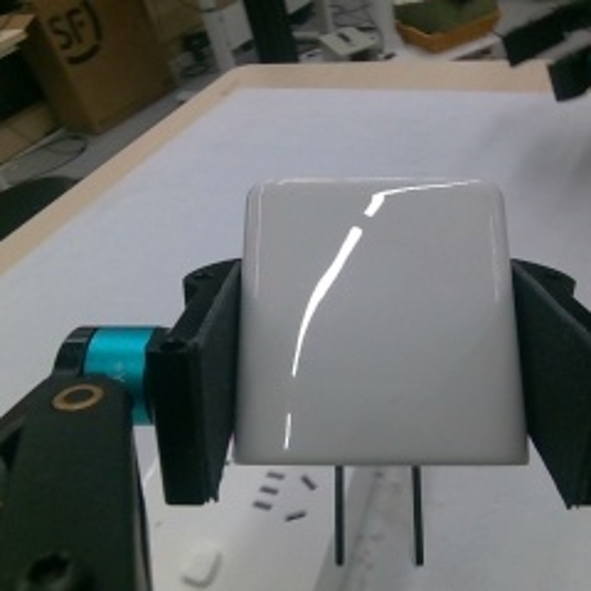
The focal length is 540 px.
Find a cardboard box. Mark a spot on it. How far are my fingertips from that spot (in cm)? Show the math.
Where the fingertips would meet: pixel (371, 330), depth ~ 11.4 cm
Cardboard box: pixel (92, 50), depth ~ 235.7 cm
Forward = object depth - fingertip depth = 235.7 - 11.4 = 224.3 cm
Right of the fingertips ~ -104.5 cm
Down from the fingertips ~ -109.4 cm
Distance = sqrt(forward**2 + right**2 + down**2) = sqrt(224.3**2 + (-104.5)**2 + (-109.4)**2) = 270.6 cm
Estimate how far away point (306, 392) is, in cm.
8.0
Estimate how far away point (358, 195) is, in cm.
8.6
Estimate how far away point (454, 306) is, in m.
0.083
